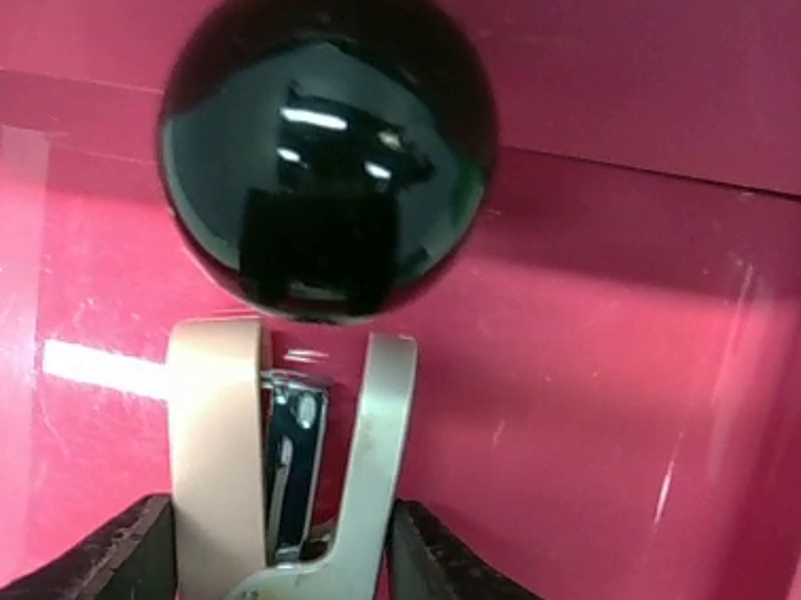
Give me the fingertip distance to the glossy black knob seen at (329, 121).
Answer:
~92 mm.
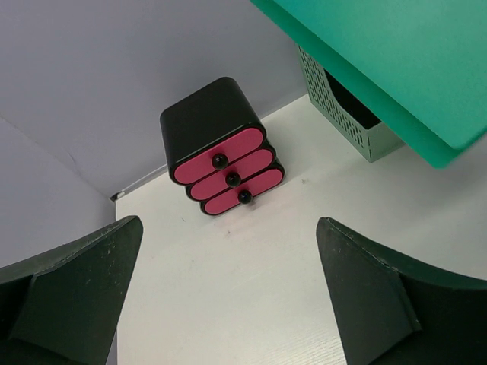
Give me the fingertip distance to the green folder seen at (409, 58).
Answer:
~147 mm.
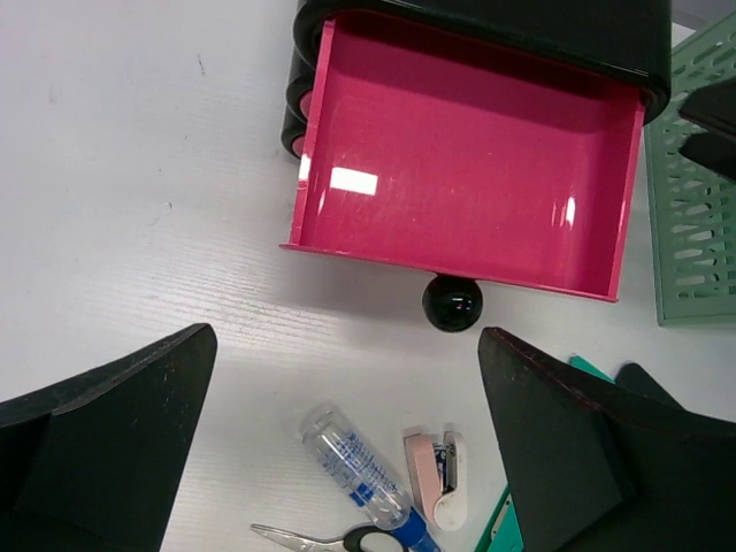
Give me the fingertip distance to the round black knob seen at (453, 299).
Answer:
~84 mm.
